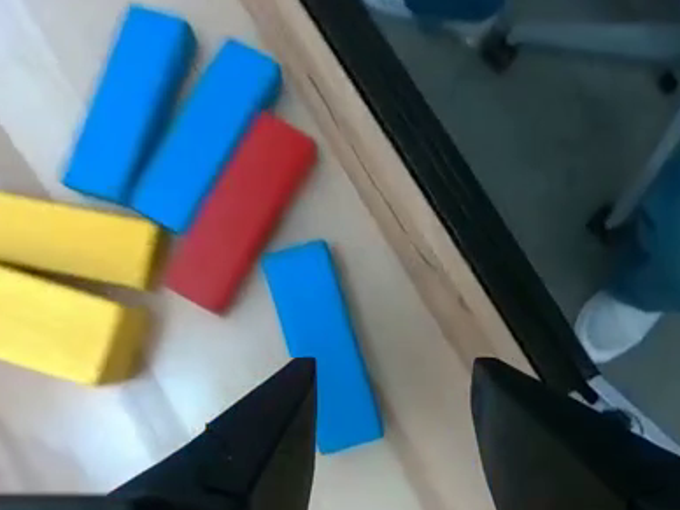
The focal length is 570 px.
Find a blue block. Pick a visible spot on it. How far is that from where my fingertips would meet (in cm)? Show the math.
Where the fingertips would meet: at (388, 385), depth ≈ 11.0 cm
Blue block: at (298, 269), depth ≈ 20.8 cm
Forward = object depth - fingertip depth = 20.8 - 11.0 = 9.8 cm
Right of the fingertips ≈ -2.4 cm
Down from the fingertips ≈ -2.5 cm
Total distance = √(forward² + right² + down²) = √(9.8² + (-2.4)² + (-2.5)²) = 10.4 cm
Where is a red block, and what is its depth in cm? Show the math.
Pixel: (223, 242)
Opposite edges: (189, 299), (291, 128)
Span in pixels = √((291 - 189)² + (299 - 128)²) = 199 px
True span ≈ 7.4 cm
Depth = focal length × true span / span in pixels = 570 × 7.4 / 199 = 21.2 cm
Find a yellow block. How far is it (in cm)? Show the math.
Pixel: (6, 314)
Opposite edges: (24, 365), (49, 281)
Span in pixels = √((49 - 24)² + (365 - 281)²) = 88 px
True span ≈ 2.9 cm
Depth = focal length × true span / span in pixels = 570 × 2.9 / 88 = 18.8 cm
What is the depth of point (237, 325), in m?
0.22
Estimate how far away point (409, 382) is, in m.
0.22
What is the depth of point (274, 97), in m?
0.22
